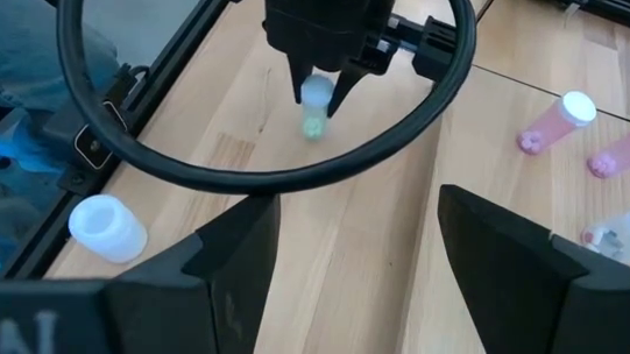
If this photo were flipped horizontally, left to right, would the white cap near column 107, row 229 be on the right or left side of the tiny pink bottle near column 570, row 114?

Right.

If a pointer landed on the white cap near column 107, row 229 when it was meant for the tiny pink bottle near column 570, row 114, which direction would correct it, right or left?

Right.

